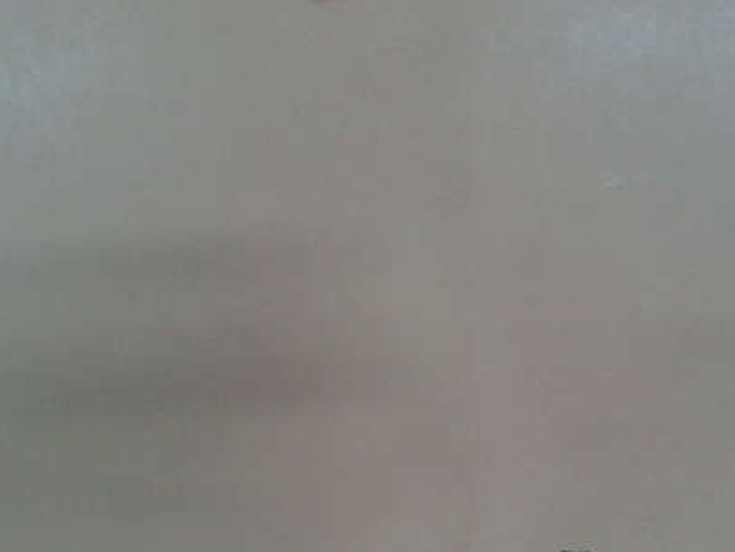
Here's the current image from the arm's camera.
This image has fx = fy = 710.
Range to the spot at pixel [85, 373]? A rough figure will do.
57 cm
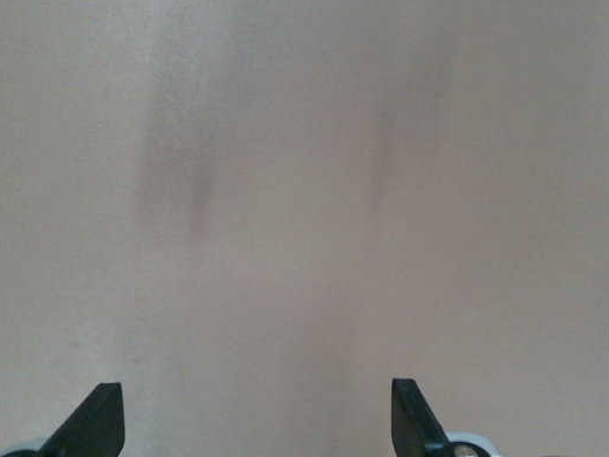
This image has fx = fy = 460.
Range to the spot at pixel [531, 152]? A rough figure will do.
27 cm
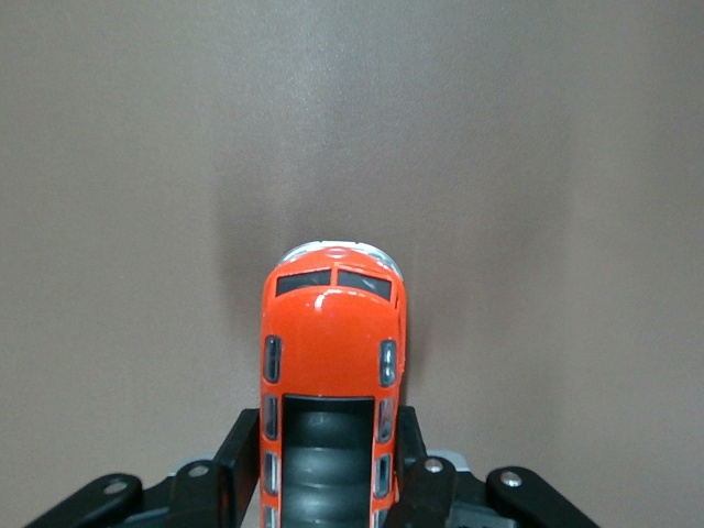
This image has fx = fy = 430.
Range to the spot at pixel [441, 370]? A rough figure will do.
18 cm
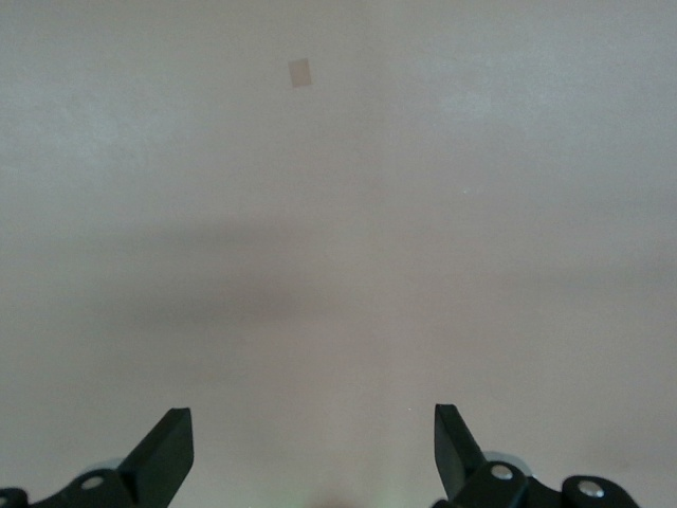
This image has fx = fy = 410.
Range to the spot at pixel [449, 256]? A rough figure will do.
53 cm
